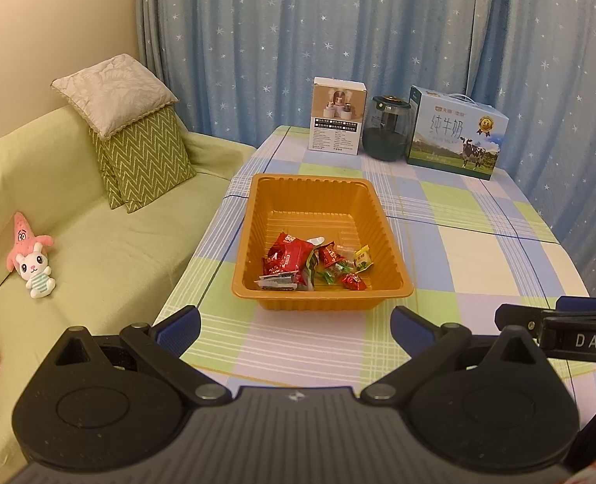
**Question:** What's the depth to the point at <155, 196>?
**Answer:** It's 109.7 cm away.

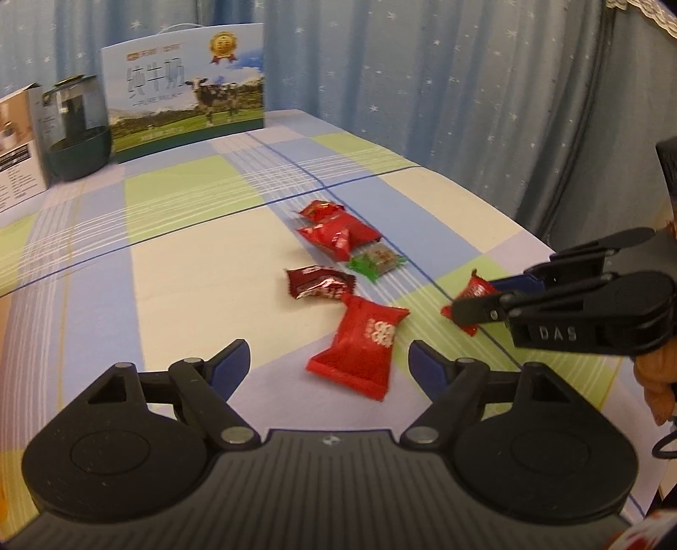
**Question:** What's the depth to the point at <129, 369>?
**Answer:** It's 8.1 cm away.

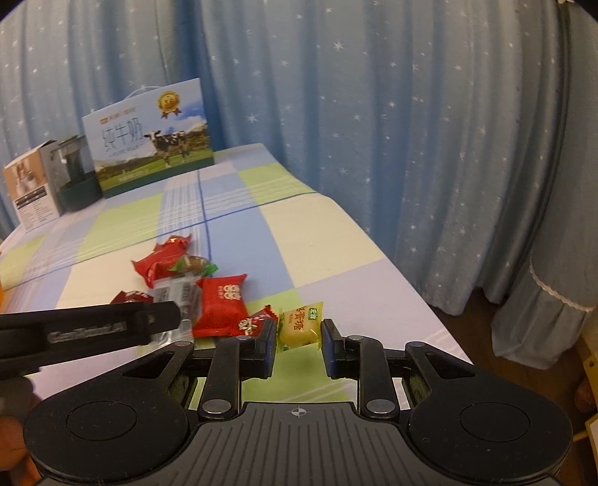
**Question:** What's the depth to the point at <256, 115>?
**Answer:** It's 70.1 cm away.

